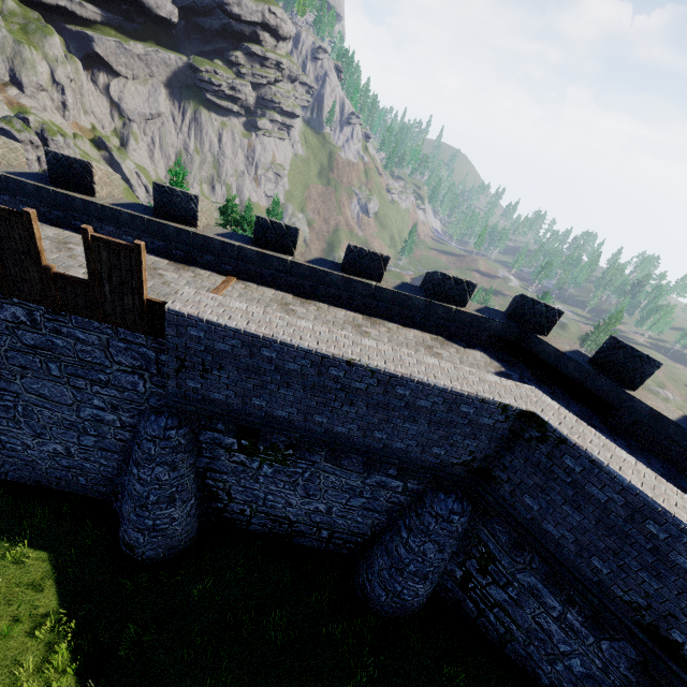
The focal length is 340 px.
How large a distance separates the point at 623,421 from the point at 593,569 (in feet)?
14.5

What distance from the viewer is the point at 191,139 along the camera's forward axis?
74812 millimetres

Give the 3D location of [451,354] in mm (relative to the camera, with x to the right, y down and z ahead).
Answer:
(3325, 347, 10586)

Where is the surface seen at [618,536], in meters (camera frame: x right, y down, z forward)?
(5.44, 3.81, 6.79)

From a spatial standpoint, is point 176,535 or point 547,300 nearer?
point 176,535

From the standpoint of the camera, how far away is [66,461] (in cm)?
1104

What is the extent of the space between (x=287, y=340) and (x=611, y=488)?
278 inches

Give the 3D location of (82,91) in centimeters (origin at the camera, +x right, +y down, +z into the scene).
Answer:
(-4730, -4555, 6216)

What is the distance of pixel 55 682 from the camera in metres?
8.09

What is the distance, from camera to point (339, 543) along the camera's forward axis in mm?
12352

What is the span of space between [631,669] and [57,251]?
16951mm

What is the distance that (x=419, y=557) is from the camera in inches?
393

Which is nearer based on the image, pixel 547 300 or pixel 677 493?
pixel 677 493

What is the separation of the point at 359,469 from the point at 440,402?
3726mm

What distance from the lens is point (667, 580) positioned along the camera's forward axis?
634 cm

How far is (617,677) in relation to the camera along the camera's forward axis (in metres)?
7.80

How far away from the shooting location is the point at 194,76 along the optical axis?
7144 centimetres

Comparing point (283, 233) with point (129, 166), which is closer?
point (283, 233)

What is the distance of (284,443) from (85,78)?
86.8m

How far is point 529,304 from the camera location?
35.7ft

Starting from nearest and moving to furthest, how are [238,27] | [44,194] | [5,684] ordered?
[5,684], [44,194], [238,27]

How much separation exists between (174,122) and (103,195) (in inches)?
3190

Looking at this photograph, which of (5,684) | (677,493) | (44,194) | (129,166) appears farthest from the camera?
(129,166)
